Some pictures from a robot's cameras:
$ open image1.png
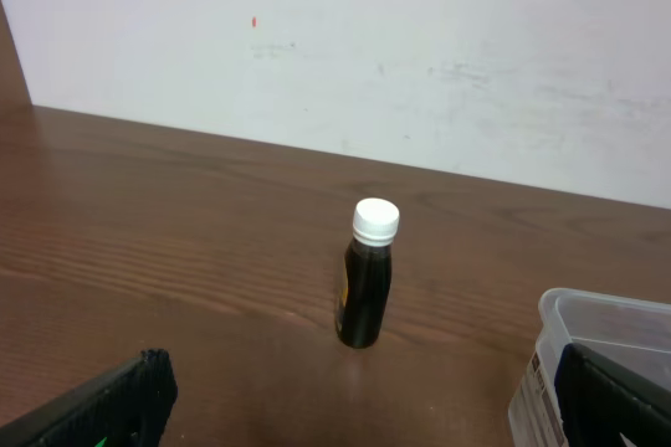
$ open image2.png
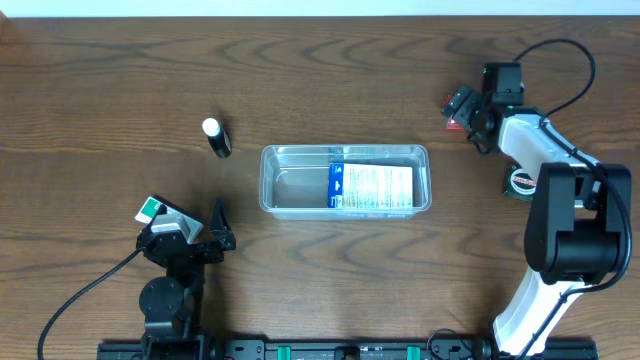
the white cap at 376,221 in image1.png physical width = 3 cm.
